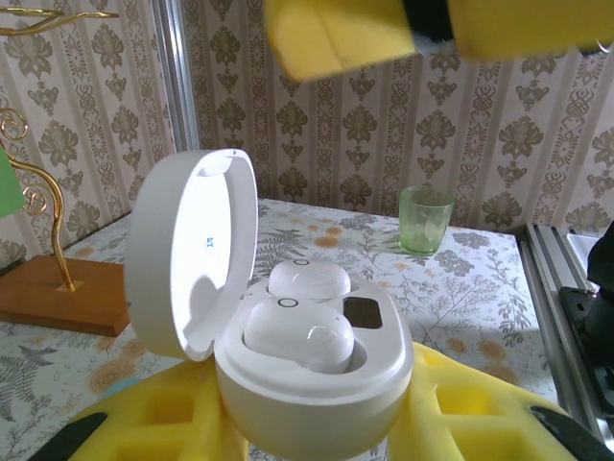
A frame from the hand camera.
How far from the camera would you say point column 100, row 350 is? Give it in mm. ~416 millimeters.
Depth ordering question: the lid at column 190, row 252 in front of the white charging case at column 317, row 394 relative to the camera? No.
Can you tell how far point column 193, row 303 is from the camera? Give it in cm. ~8 centimeters.
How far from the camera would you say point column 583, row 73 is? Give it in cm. ~57 centimeters.
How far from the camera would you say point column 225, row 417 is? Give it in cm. ~7 centimeters.
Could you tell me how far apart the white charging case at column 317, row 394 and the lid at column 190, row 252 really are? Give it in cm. ~4 centimeters.
